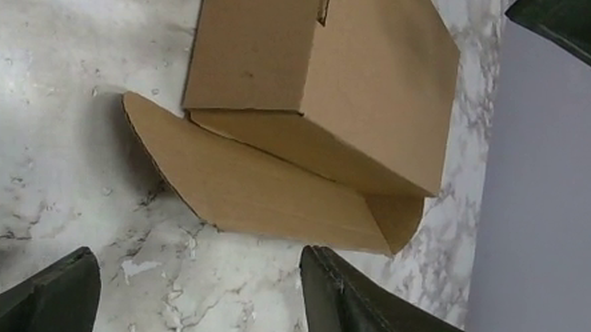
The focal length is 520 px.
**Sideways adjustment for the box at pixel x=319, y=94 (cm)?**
Right by 4.0 cm.

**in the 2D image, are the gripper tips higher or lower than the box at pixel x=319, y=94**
Lower.

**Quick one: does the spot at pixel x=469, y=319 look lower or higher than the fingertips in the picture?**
Lower.

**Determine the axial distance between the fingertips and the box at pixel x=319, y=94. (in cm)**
~5.7 cm.

